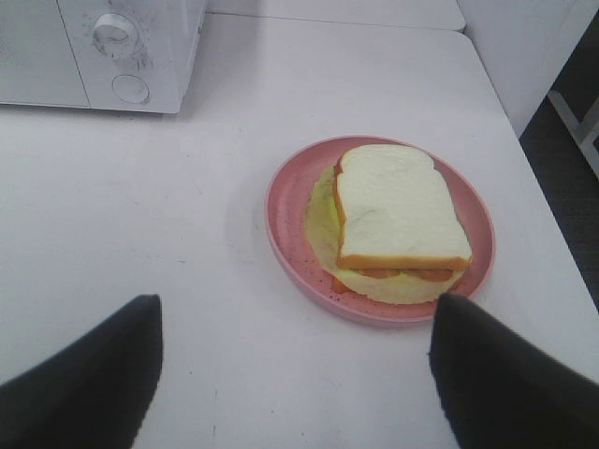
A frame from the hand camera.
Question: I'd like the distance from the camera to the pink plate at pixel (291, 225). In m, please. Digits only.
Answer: 0.43

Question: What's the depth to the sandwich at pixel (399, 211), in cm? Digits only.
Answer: 39

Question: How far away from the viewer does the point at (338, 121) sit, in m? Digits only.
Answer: 0.55

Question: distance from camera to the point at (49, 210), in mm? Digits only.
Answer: 432

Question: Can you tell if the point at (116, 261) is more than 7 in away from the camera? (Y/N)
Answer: Y

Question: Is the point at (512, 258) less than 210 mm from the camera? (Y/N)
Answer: N

